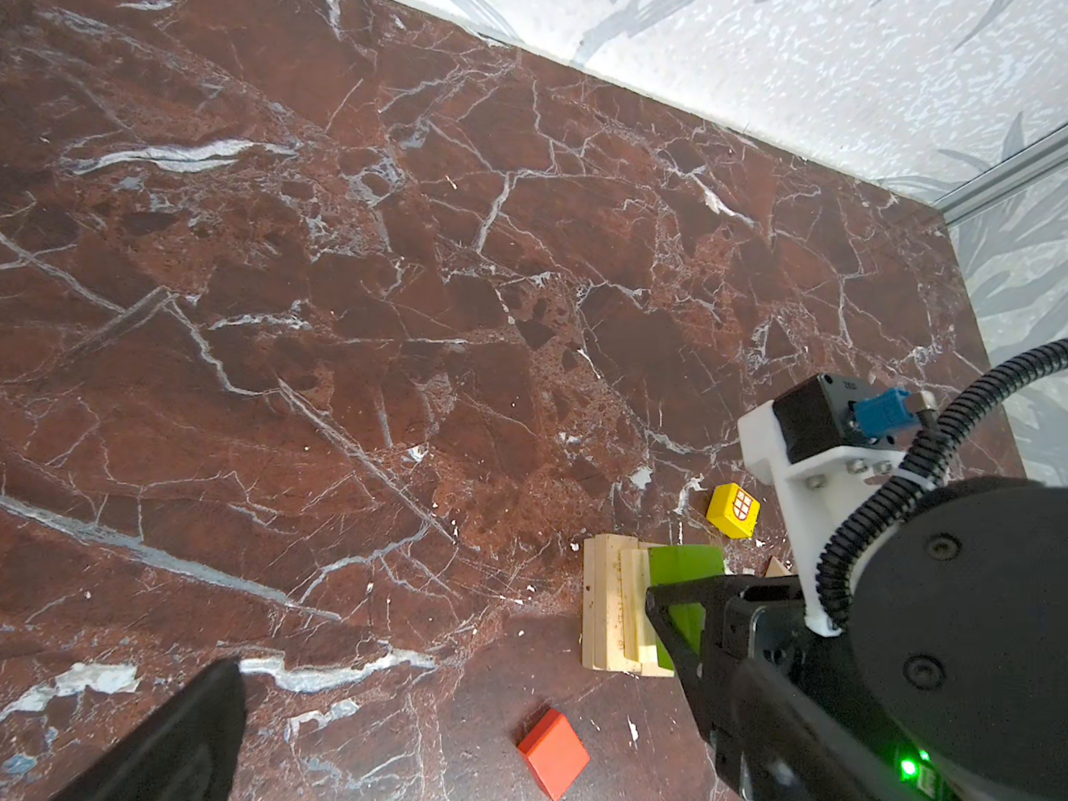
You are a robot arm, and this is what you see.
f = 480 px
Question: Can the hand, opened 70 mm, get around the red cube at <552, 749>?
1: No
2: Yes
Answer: 2

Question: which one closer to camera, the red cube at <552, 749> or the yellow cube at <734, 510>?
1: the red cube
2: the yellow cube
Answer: 1

